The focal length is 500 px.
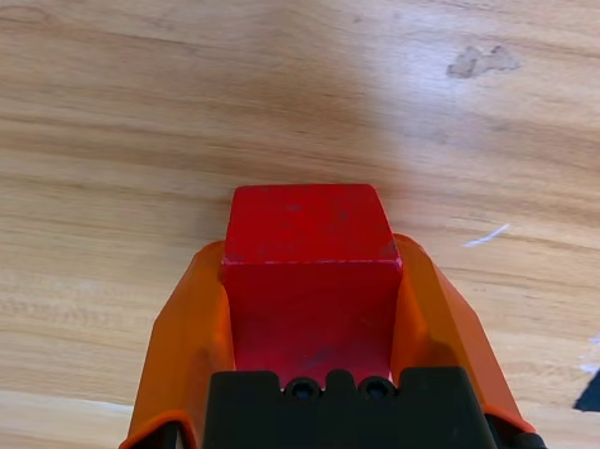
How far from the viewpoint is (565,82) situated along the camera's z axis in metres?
0.131

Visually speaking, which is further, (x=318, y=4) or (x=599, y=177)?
(x=599, y=177)

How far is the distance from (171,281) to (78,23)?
8.1cm

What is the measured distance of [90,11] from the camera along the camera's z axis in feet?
0.395

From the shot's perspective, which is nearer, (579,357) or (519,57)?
(519,57)

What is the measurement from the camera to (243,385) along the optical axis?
0.076 m

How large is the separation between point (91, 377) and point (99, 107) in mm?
107

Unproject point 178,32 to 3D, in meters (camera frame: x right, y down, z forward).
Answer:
(-0.030, -0.048, 0.123)

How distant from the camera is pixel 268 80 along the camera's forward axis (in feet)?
0.425

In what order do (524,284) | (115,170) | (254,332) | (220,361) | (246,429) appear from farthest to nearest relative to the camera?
(524,284), (115,170), (254,332), (220,361), (246,429)

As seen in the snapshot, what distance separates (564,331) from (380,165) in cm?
9.2

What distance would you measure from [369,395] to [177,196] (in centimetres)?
9.1

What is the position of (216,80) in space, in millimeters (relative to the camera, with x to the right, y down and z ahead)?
(-22, -38, 129)

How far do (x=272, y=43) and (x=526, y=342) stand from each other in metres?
0.132

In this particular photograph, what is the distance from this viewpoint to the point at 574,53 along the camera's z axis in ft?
0.417

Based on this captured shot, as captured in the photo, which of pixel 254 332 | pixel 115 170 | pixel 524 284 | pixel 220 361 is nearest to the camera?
pixel 220 361

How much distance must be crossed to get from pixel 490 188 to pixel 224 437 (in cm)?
10.9

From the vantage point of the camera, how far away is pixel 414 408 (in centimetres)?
7.3

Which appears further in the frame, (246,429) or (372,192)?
(372,192)

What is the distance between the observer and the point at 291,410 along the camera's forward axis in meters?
0.072

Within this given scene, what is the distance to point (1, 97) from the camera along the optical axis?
13.0 centimetres

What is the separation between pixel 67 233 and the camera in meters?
0.152

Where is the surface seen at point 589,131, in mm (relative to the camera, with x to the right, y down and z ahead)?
(78, -25, 138)
